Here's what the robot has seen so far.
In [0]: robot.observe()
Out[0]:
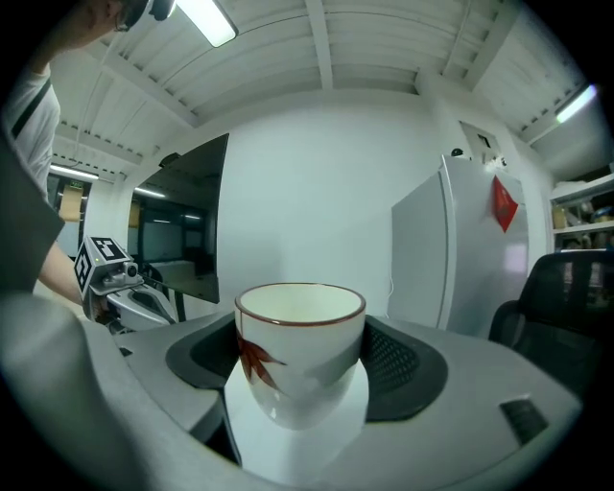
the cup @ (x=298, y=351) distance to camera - 54 mm
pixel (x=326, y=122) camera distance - 944 mm
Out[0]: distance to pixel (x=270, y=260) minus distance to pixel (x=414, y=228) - 432 mm
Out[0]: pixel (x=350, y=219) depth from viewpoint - 888 mm
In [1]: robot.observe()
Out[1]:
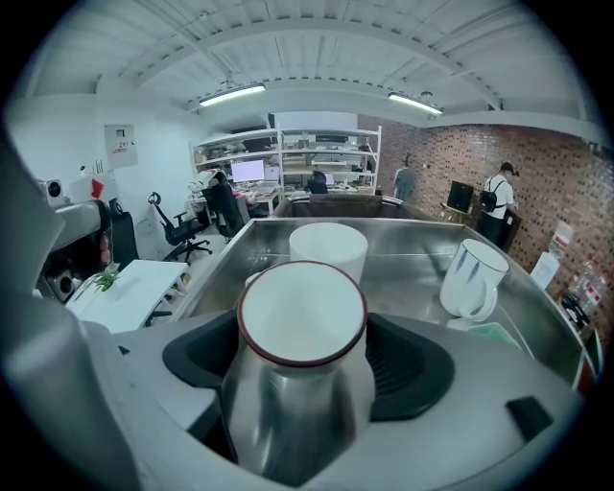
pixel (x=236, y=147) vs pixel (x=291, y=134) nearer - pixel (x=291, y=134)
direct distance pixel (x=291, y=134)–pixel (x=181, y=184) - 2439 mm
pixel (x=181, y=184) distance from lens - 2279 mm
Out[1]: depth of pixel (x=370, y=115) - 2643 mm
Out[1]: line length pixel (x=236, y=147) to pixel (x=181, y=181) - 1954 mm
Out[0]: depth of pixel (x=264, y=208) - 1014 mm
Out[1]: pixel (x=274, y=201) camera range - 2829 mm
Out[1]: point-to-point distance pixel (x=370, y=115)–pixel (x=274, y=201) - 3202 mm
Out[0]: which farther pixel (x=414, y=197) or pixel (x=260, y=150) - pixel (x=260, y=150)
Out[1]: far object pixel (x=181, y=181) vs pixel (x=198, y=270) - pixel (x=181, y=181)
